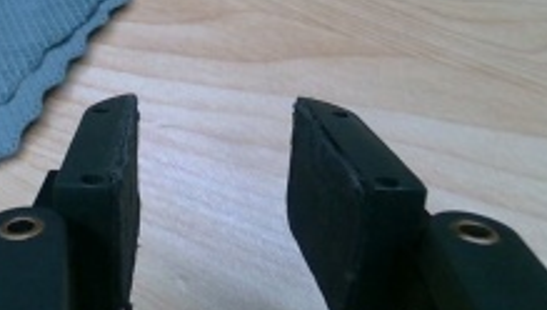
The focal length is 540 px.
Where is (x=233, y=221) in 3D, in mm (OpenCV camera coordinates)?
(-11, 18, 146)

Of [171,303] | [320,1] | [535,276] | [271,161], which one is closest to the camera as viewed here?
[535,276]

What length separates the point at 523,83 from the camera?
0.573 ft

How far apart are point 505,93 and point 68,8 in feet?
0.479

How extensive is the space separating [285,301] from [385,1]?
0.110 meters

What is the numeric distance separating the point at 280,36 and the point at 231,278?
0.085 m

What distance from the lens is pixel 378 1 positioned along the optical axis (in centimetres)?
19.3

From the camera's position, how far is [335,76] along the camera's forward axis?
6.86 inches

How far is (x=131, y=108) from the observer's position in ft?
0.302

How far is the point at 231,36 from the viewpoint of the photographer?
18.3 cm

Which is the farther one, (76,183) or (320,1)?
(320,1)

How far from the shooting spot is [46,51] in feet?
0.571

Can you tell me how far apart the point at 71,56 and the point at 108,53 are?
0.042ft

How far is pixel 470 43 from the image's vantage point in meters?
0.183

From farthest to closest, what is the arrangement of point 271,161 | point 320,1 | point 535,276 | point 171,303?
point 320,1 > point 271,161 > point 171,303 > point 535,276

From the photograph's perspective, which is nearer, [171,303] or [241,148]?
[171,303]

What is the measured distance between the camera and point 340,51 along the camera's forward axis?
18.0 centimetres

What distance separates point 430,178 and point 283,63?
5.6 centimetres

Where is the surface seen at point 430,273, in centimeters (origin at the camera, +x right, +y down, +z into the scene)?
(1.9, 1.4, 7.2)

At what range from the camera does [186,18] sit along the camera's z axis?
0.186 meters

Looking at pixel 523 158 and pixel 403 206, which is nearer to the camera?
pixel 403 206

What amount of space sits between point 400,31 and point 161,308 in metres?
0.116

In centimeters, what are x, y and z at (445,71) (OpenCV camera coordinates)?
(5.1, -2.6, 17.7)
